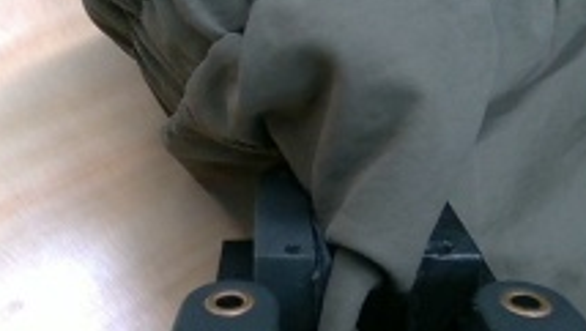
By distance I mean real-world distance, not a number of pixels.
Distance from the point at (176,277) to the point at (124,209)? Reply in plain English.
0.019 m or so.
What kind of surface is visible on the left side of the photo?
A pale, shiny wood-look surface
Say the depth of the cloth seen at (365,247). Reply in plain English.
It's roughly 0.081 m from the lens.
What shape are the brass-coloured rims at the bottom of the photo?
Round rings
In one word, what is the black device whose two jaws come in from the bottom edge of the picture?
Gripper
